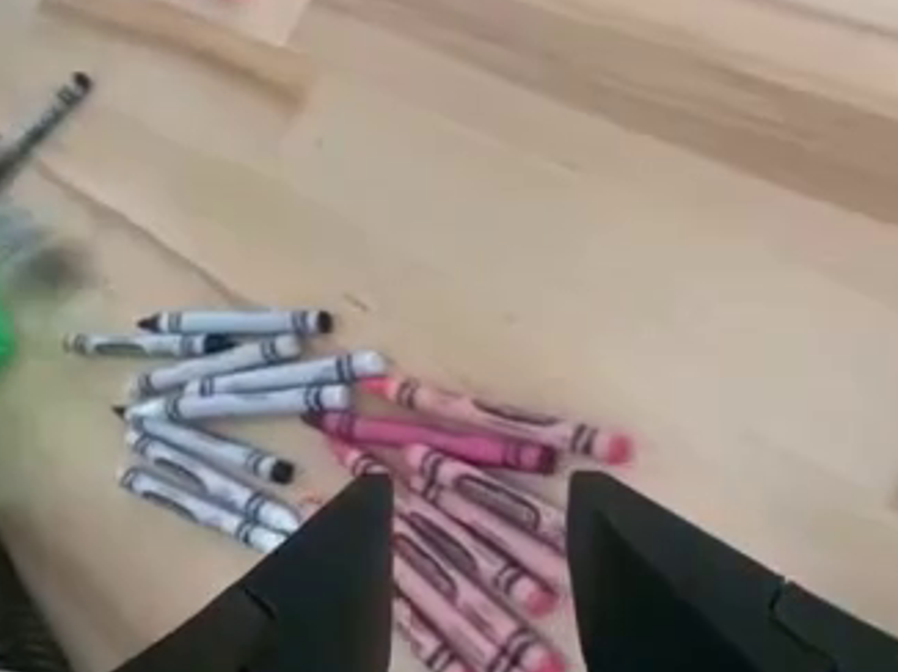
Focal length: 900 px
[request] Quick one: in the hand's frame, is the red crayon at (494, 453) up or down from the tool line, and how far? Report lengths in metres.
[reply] Down 0.065 meters
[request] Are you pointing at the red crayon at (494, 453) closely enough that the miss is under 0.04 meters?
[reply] No
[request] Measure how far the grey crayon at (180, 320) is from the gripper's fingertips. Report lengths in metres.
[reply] About 0.259 meters
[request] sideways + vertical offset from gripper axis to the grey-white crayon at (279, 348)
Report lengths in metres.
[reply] Left 0.055 meters, down 0.055 meters
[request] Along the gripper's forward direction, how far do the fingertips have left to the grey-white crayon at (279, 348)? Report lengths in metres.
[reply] About 0.202 meters
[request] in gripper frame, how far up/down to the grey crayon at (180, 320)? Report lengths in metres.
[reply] Down 0.055 meters
